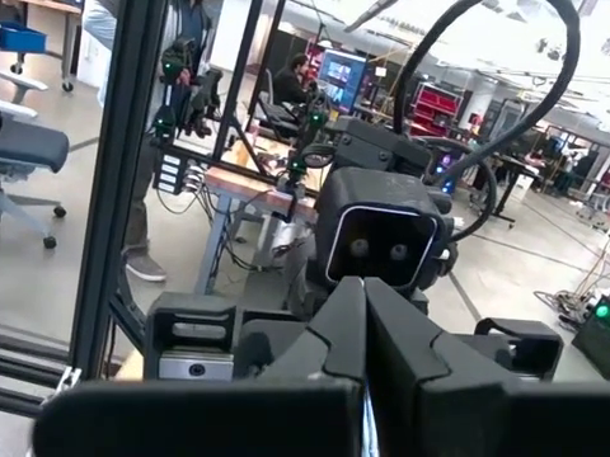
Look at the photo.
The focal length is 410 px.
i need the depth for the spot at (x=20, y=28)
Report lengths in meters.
4.42 metres
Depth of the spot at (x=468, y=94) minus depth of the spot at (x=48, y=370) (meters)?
5.02 metres
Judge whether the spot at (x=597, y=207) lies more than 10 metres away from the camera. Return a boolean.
false
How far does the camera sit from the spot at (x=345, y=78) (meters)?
2.97 metres
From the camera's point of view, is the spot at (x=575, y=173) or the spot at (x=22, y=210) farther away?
the spot at (x=575, y=173)
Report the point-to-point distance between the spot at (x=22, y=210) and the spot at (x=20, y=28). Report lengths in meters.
3.13 metres
